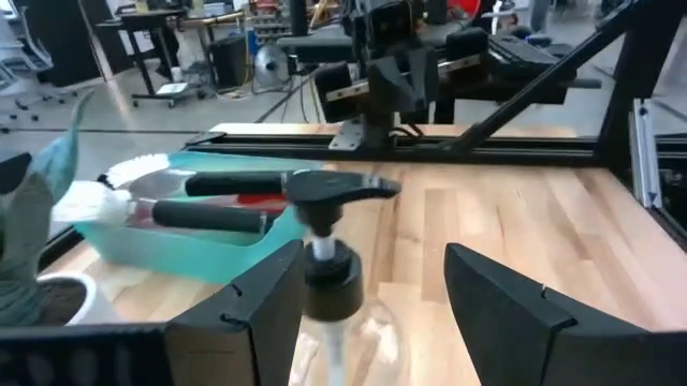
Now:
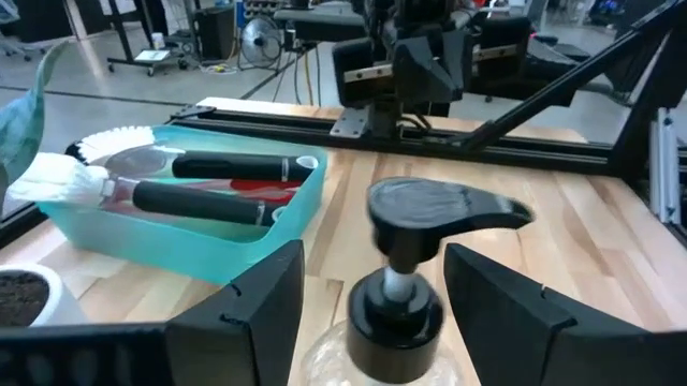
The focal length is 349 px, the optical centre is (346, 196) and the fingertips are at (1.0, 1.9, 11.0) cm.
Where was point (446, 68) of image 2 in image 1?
[410, 82]
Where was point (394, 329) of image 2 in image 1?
[327, 280]
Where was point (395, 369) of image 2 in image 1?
[331, 309]
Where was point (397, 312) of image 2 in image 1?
[327, 267]
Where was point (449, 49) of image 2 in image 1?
[413, 65]
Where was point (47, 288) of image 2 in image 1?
[85, 293]
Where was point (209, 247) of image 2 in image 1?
[219, 253]
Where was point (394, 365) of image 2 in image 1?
[331, 304]
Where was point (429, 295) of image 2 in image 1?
[351, 253]
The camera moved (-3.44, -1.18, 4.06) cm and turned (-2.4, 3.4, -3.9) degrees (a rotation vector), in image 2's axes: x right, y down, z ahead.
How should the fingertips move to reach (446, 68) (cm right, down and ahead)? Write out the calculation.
Match in image 1: (410, 82)
Lens distortion: small
Corrected for the turn = (410, 82) rotated by (2.4, -3.4, 3.9) degrees = (398, 71)
Disparity in x = 398 - 446 = -48 px
Pixels from centre = 398 - 346 = 52 px
Depth = (focal length * move right - pixels from centre * move ahead) / disparity = (349 * (-3.44) - 52 * 4.06) / (-48) = (-1200.56 - 211.12) / (-48) = -1411.68 / (-48) = 29.4 cm
Right of the camera = (x - centre x) * depth / focal length = (446 - 346) * 29.4 / 349 = 8.4 cm
Down from the camera = (y - centre y) * depth / focal length = (68 - 196) * 29.4 / 349 = -10.8 cm
Offset = (right, down, depth) - fingertips = (8.4, -10.8, 29.4) - (1.0, 1.9, 11.0) = (7.4, -12.7, 18.4) cm
Would the fingertips close on that exact spot? no
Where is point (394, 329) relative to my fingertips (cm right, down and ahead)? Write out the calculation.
Match in image 1: (327, 280)
Lens distortion: small
Corrected for the turn = (327, 280) rotated by (2.4, -3.4, 3.9) degrees = (301, 263)
Disparity in x = 301 - 394 = -93 px
Pixels from centre = 301 - 346 = -45 px
Depth = (focal length * move right - pixels from centre * move ahead) / disparity = (349 * (-3.44) - (-45) * 4.06) / (-93) = (-1200.56 - (-182.7)) / (-93) = -1017.86 / (-93) = 10.9 cm
Right of the camera = (x - centre x) * depth / focal length = (394 - 346) * 10.9 / 349 = 1.5 cm
Down from the camera = (y - centre y) * depth / focal length = (329 - 196) * 10.9 / 349 = 4.2 cm
Offset = (right, down, depth) - fingertips = (1.5, 4.2, 10.9) - (1.0, 1.9, 11.0) = (0.5, 2.3, -0.1) cm
Would the fingertips close on that exact spot? no
